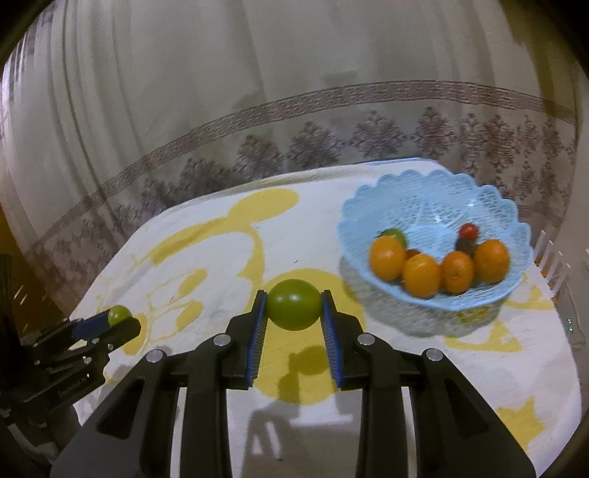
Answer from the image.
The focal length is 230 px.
The small red fruit located at (469, 231) is at a depth of 20.0 cm.
The surface at (475, 303) is at a depth of 11.4 cm.
The blue lattice basket located at (434, 191) is at a depth of 25.9 cm.
The round green fruit located at (293, 304) is at a depth of 10.7 cm.
The surface at (262, 388) is at a depth of 16.8 cm.
